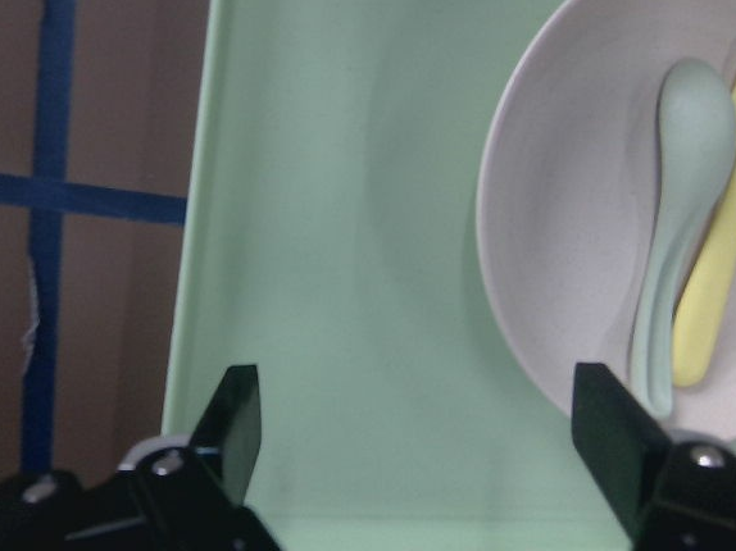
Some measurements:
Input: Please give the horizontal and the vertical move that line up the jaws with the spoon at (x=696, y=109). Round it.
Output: Right: 11 centimeters, up: 7 centimeters.
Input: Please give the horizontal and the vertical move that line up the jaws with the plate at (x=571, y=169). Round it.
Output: Right: 6 centimeters, up: 5 centimeters.
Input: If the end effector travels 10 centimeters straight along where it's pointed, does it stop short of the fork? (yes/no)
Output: No.
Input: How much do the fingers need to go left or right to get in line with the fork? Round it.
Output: Right: 12 centimeters.
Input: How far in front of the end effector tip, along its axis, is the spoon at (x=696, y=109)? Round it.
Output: Approx. 8 centimeters.
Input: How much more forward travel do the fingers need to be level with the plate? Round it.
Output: Approx. 8 centimeters.
